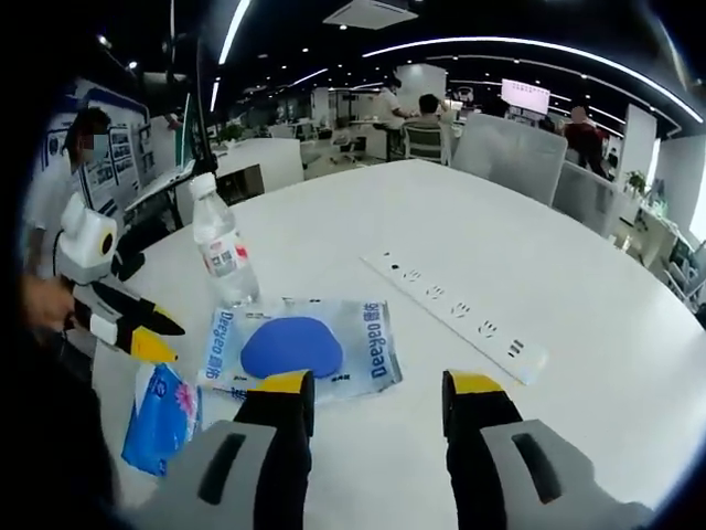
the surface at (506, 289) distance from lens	30.7 centimeters
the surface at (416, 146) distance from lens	244.3 centimeters
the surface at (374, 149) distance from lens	401.3 centimeters
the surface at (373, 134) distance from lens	389.2 centimeters
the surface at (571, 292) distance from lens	29.3 centimeters
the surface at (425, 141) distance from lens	234.1 centimeters
